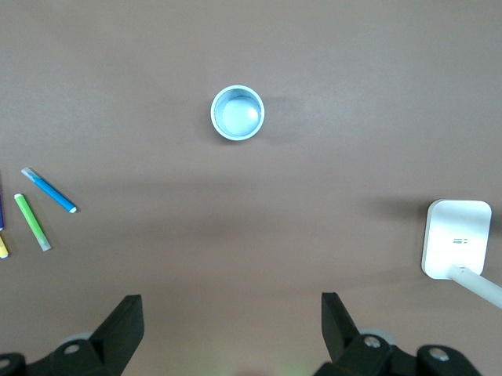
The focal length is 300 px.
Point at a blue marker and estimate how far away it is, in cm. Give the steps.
Position in the image: (42, 184)
Opposite edges: (23, 168), (75, 211)
Size in the image = √((75 − 23)² + (211 − 168)²) = 67 px
True size ≈ 14.0 cm
Distance = focal length × true size ÷ size in the image = 300 × 14.0 ÷ 67 = 62.7 cm
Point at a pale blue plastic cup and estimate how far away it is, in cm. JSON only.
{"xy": [238, 110], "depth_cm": 59.1}
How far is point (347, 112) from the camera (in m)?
0.593
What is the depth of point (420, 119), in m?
0.591
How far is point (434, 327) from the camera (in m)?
0.659
